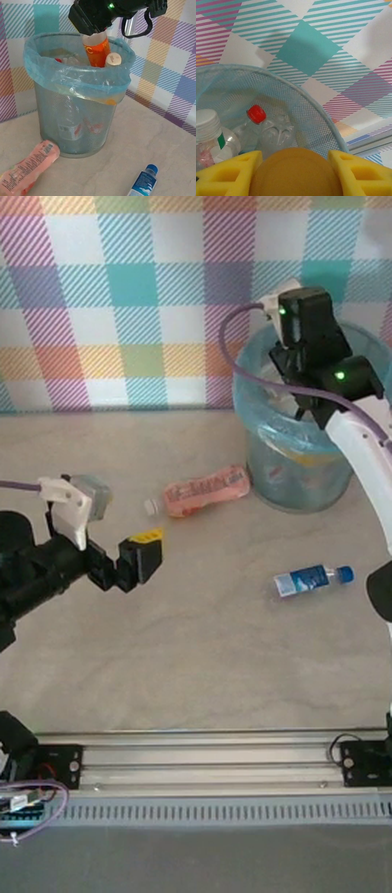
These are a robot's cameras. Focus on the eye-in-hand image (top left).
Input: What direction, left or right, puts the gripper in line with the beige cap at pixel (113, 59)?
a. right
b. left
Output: a.
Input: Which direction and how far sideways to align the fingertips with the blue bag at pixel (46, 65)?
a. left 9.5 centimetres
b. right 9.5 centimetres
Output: a.
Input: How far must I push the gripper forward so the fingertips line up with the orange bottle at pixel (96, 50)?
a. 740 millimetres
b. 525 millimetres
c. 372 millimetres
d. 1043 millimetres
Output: c.
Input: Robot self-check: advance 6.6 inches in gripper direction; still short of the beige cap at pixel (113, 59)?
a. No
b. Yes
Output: b.
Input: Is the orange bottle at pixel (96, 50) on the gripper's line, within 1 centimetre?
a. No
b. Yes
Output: a.
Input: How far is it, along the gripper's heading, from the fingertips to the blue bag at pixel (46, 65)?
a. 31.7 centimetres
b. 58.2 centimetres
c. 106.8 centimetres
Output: a.
